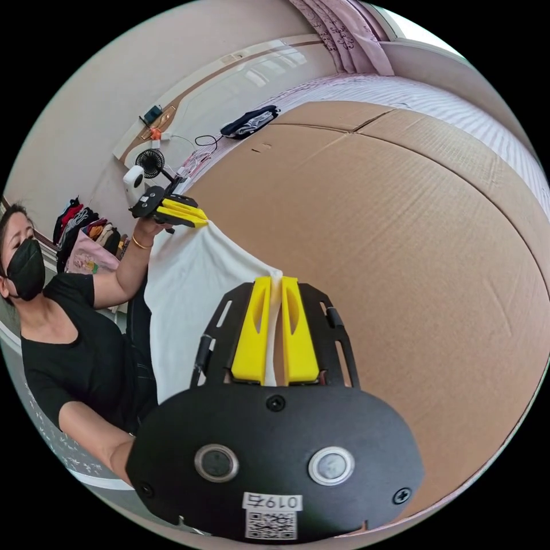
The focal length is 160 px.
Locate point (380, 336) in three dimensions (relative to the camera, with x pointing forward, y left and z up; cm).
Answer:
(15.9, -12.0, -6.8)

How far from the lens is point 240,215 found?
36.0 centimetres

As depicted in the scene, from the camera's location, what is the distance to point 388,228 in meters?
0.20

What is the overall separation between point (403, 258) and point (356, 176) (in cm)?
18.8

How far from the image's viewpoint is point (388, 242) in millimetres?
189

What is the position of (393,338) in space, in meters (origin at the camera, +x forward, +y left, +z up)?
(0.150, -0.134, -0.070)

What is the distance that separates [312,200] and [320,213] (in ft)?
0.14

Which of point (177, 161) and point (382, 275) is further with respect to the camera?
point (177, 161)

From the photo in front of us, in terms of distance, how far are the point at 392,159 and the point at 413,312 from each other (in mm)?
304

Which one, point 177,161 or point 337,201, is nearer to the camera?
point 337,201

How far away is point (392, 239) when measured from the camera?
0.618 ft

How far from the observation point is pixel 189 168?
0.93 metres

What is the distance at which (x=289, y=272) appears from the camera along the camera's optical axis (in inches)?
9.63

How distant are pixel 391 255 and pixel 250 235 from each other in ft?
0.83

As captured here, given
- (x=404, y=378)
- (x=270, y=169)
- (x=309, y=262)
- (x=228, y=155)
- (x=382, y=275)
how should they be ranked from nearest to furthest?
(x=404, y=378) → (x=382, y=275) → (x=309, y=262) → (x=270, y=169) → (x=228, y=155)

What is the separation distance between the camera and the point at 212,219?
0.42 meters

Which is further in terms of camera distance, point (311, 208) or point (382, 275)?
point (311, 208)

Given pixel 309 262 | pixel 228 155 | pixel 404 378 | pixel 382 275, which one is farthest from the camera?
pixel 228 155

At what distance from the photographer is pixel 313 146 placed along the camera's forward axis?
1.154 feet

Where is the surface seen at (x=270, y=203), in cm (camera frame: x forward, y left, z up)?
(32.7, 1.5, 16.1)

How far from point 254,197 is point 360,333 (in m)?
0.36

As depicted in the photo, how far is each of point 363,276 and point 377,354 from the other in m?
0.10

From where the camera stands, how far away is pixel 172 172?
972 mm
